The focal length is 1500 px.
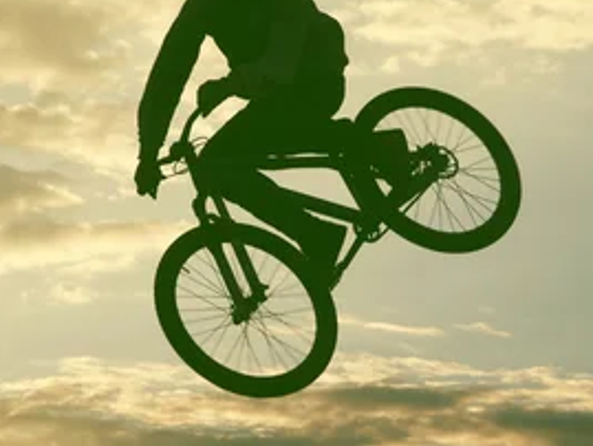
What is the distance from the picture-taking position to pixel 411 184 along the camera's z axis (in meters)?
12.8

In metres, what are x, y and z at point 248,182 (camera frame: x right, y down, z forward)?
(-0.41, -0.34, 12.56)

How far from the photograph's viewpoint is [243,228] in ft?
41.9

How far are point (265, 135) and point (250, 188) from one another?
0.48 meters

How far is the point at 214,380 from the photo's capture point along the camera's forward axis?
12.8 meters

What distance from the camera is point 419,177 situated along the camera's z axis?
42.2 ft

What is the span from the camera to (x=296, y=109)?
1242 centimetres

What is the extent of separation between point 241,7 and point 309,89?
87cm

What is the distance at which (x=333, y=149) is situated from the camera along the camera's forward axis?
41.4ft

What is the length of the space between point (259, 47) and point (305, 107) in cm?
62

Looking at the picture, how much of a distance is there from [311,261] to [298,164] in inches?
32.2

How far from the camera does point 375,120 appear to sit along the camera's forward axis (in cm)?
1341

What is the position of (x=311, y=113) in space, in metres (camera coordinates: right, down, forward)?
(0.13, -0.91, 12.51)

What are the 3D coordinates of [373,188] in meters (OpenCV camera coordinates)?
(0.65, -0.29, 12.74)

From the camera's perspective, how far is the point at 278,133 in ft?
40.8

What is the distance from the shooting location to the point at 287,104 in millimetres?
12345

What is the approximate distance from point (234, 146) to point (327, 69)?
1.00m

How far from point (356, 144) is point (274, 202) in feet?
2.76
